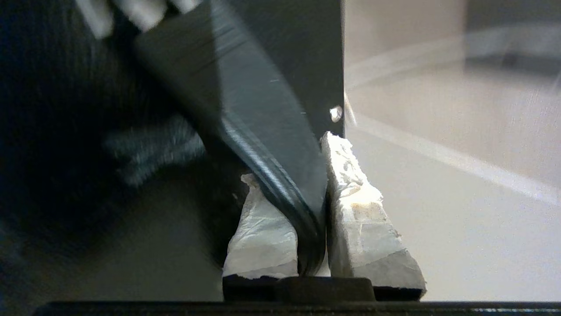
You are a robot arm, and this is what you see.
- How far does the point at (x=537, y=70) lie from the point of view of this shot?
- ~26.5 centimetres.
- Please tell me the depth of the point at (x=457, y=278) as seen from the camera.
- ~42.5 centimetres.
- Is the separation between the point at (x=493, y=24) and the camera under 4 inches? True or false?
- False.
